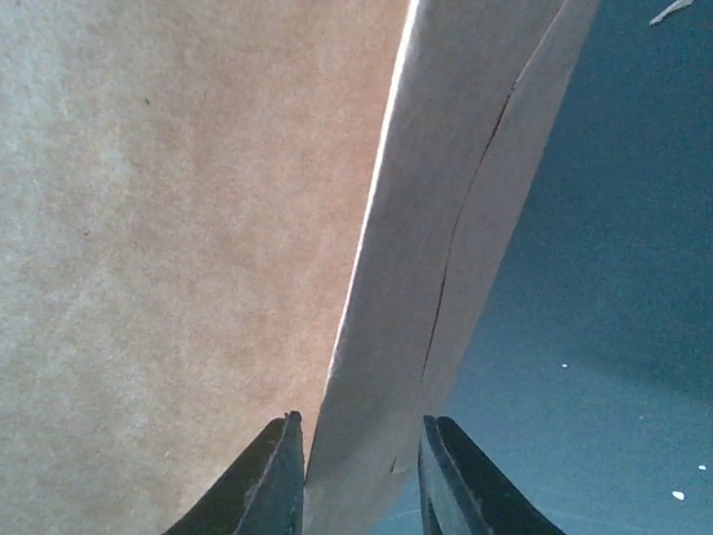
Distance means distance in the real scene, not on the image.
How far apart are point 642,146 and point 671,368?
4.73 inches

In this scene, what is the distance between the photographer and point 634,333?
10.37 inches

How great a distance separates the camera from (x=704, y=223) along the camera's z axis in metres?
0.249

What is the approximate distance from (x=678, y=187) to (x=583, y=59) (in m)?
0.108

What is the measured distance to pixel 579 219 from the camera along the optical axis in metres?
0.299

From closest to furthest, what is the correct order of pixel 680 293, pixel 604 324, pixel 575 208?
pixel 680 293 < pixel 604 324 < pixel 575 208

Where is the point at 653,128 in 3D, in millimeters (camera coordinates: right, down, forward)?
(162, -76, 276)

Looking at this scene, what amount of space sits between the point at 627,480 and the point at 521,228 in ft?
0.507

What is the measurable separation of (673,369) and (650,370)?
11mm

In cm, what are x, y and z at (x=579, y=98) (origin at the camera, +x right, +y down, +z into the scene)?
(13.8, -10.5, 31.4)

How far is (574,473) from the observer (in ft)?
0.894

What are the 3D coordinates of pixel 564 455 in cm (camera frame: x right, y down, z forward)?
(11.4, 10.4, 27.9)

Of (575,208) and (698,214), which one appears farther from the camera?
(575,208)

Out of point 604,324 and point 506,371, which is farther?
point 506,371

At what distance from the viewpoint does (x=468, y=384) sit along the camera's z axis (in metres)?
0.336

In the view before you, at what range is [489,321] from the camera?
13.11 inches

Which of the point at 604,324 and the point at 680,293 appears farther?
the point at 604,324

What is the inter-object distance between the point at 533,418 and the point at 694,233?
5.17 inches

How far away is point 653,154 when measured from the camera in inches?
10.77

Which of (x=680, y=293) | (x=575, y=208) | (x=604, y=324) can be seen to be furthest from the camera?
(x=575, y=208)

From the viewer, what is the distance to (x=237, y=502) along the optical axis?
0.064 meters

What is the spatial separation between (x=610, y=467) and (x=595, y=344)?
6.3cm

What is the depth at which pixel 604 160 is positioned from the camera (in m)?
0.295
